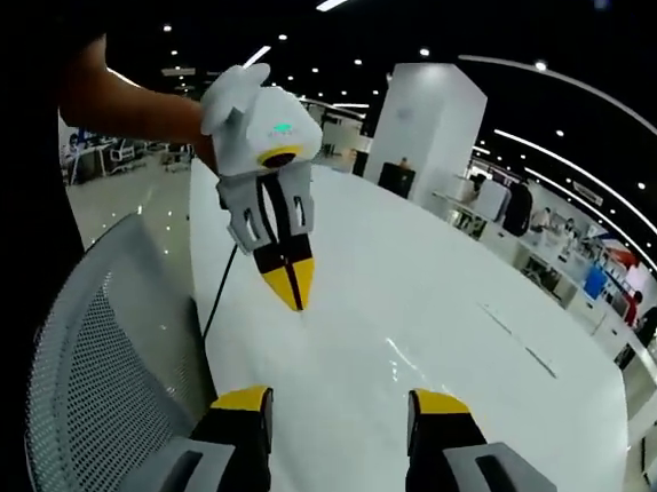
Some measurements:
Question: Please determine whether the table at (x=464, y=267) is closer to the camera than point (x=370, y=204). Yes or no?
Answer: yes

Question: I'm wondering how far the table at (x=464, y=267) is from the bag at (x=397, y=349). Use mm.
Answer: 514

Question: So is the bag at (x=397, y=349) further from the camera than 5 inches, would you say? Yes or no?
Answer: yes

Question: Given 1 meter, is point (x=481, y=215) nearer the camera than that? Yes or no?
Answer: no

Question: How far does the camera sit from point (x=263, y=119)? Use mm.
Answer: 133

